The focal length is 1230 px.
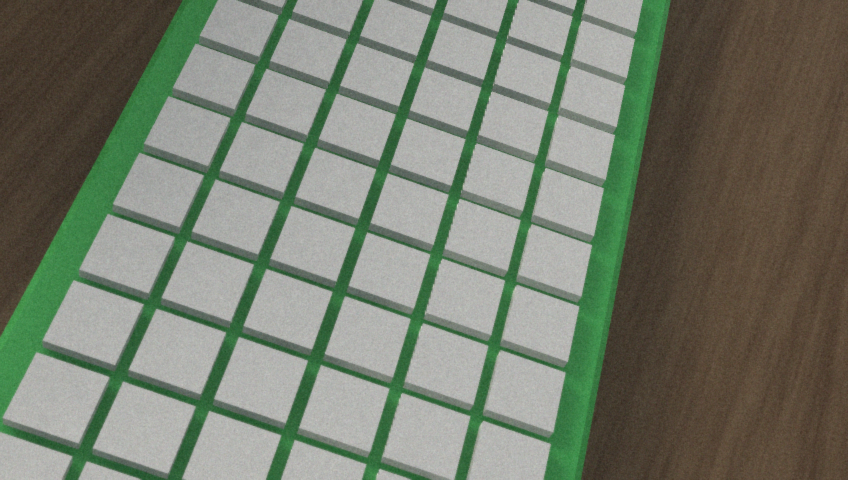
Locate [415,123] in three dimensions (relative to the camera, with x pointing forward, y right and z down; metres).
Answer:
(0.315, -0.002, -0.030)

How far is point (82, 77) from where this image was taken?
32.0 cm

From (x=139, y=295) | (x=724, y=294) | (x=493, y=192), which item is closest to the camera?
(x=139, y=295)

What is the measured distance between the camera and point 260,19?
1.057 feet

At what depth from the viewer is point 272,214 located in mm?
289

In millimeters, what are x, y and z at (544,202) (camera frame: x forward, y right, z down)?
(311, 30, -9)

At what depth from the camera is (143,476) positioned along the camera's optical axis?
0.822 ft

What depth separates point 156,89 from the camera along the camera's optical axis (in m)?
0.305

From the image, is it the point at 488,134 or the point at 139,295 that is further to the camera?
the point at 488,134

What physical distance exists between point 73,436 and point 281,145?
0.294 ft

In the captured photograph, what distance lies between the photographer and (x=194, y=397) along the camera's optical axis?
0.262 metres

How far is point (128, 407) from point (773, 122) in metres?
0.215

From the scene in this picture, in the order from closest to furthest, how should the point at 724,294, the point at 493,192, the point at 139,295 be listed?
the point at 139,295 < the point at 493,192 < the point at 724,294

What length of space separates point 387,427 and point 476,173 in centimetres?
7.4

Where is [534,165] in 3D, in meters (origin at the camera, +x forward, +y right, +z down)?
(0.317, 0.028, -0.019)

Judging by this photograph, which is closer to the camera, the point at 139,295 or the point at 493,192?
the point at 139,295

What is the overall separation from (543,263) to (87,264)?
0.352ft

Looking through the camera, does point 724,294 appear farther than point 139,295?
Yes

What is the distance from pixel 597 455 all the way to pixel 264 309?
8.7 centimetres

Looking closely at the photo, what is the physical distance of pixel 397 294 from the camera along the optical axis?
285 mm

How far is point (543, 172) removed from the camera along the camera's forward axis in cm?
31.8

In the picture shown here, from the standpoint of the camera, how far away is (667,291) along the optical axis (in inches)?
12.83
